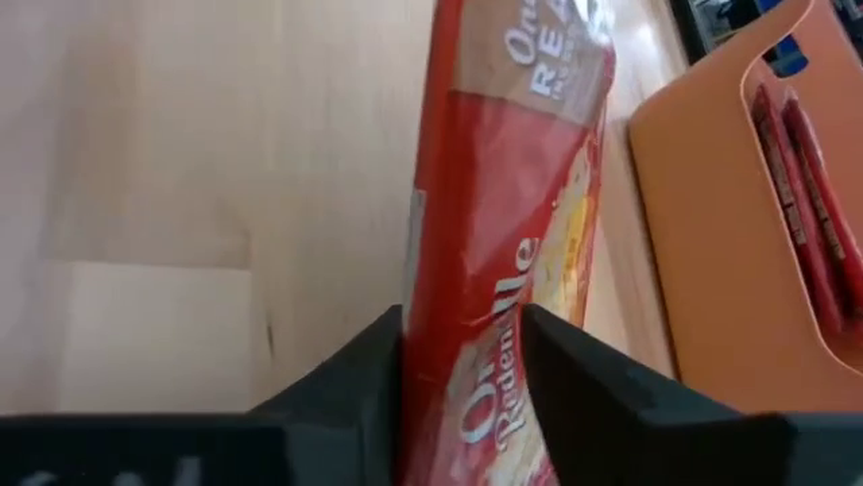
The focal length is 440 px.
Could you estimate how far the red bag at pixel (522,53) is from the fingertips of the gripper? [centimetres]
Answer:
approx. 6.1 centimetres
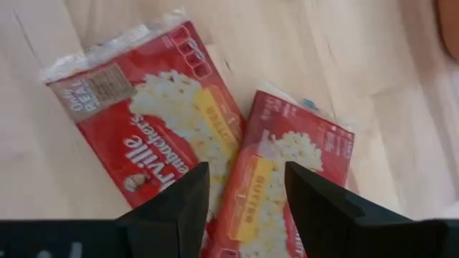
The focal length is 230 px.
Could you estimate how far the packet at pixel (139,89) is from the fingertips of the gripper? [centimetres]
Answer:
approx. 10.0 centimetres
